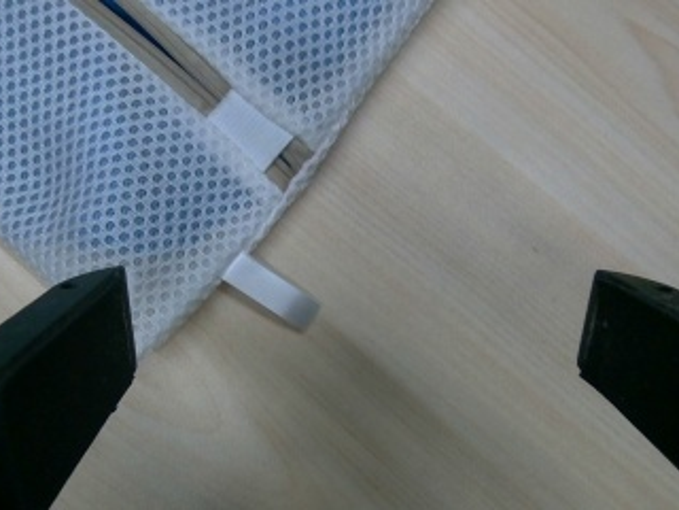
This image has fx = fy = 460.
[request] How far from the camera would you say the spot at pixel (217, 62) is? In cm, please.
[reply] 14.9 centimetres.
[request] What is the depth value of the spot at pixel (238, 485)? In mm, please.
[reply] 146 millimetres.
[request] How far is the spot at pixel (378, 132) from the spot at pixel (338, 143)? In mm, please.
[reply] 15 millimetres.
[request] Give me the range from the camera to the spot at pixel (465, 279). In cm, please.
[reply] 15.8 centimetres.
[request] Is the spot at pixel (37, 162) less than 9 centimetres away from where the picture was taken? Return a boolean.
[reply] False
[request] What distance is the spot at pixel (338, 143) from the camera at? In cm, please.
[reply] 15.8 centimetres.
